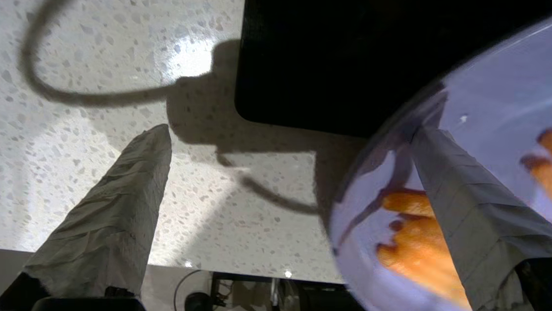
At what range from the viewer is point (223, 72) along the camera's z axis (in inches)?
5.05

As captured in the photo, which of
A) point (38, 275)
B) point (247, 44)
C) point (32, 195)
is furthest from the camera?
point (32, 195)

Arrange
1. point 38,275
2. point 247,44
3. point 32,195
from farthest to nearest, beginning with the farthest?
point 32,195, point 247,44, point 38,275

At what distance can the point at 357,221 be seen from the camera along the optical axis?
5.76 inches

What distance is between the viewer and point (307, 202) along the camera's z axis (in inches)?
6.42

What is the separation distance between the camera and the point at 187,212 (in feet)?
0.55

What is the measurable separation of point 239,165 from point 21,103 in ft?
0.33

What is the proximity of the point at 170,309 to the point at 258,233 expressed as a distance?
1.50 meters

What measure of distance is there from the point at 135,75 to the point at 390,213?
0.13 m

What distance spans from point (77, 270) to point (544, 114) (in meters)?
0.16

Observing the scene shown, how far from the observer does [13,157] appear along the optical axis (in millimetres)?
151

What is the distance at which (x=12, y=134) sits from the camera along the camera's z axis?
5.67 inches

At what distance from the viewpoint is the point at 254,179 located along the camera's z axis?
0.513 ft

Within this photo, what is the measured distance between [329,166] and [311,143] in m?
0.01

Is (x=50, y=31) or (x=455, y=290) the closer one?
(x=50, y=31)

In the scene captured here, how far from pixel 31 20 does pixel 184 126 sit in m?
0.07

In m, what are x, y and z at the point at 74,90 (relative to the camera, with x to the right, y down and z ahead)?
(-0.086, -0.028, 0.133)

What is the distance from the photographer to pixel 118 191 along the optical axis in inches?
3.38

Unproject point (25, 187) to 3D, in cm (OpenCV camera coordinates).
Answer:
(-13.0, 1.6, 15.9)

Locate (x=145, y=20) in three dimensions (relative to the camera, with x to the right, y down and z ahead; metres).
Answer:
(-0.049, -0.051, 0.119)

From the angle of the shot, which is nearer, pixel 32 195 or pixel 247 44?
pixel 247 44

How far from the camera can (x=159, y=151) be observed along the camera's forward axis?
0.11 meters
